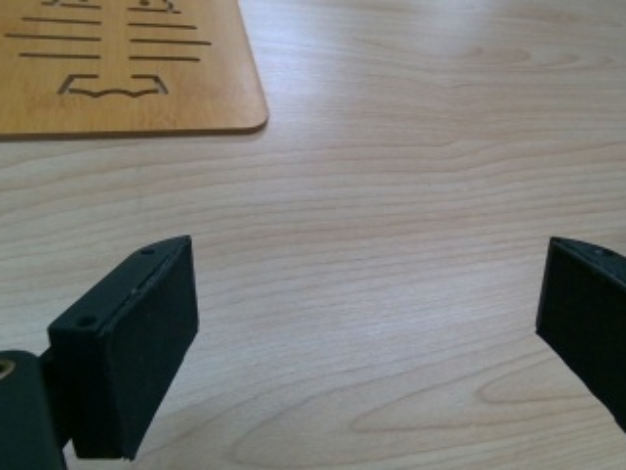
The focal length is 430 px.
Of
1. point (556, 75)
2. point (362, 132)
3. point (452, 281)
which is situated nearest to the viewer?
point (452, 281)

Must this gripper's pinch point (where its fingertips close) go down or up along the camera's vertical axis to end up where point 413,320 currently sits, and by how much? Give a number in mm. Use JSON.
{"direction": "down", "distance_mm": 26}

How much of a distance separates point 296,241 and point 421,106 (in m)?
0.13

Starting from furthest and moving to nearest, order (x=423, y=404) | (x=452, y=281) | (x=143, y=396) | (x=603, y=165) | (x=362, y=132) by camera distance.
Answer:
(x=603, y=165) > (x=362, y=132) > (x=452, y=281) > (x=423, y=404) > (x=143, y=396)

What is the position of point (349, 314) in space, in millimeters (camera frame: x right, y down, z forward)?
(14, 30, 163)

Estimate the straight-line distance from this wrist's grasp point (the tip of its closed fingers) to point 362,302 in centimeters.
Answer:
5.7

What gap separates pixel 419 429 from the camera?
0.468 feet

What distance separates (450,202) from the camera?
20.6 centimetres

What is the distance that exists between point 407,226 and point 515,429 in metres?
0.09

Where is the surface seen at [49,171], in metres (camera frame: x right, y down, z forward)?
(-0.106, -0.026, 0.174)

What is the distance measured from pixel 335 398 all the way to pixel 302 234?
0.07m

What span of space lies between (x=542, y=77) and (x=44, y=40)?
0.31m

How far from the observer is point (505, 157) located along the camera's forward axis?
23.5cm

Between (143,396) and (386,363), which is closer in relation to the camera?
(143,396)

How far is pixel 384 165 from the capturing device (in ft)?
0.70

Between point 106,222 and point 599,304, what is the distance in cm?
16.1

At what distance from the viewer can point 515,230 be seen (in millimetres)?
205

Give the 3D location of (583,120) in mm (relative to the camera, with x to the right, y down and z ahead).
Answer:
(181, -76, 274)

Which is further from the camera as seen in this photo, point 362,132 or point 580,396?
point 362,132

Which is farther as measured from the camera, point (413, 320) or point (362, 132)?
point (362, 132)

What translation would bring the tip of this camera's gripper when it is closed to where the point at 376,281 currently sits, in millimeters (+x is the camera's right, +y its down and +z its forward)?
(12, 11, 60)

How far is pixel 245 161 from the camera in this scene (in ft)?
0.65

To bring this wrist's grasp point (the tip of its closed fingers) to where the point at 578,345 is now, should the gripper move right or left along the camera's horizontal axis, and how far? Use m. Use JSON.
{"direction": "right", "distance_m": 0.038}

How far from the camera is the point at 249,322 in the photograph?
0.15 m

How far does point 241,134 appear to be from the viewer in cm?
20.6

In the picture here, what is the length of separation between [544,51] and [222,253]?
0.992 ft

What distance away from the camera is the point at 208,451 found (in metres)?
0.13
